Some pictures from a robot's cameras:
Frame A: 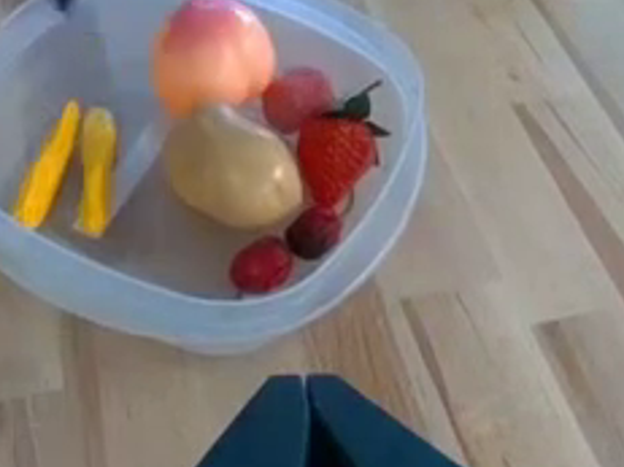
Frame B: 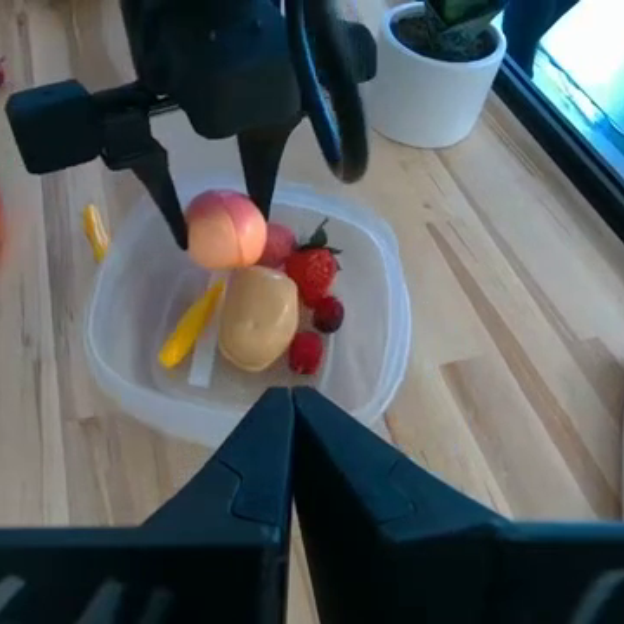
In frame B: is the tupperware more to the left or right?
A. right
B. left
B. left
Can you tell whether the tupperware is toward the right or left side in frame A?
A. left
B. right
A. left
